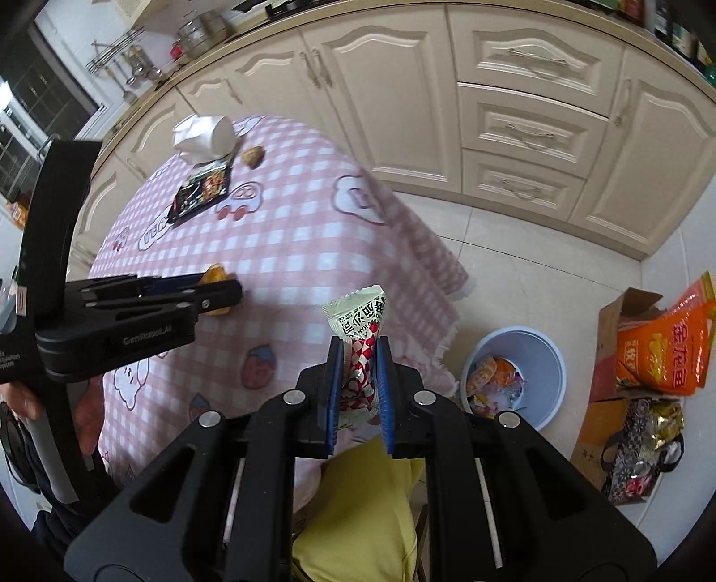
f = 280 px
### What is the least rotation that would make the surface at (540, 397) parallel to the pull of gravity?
4 deg

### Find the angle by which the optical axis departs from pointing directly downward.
28 deg

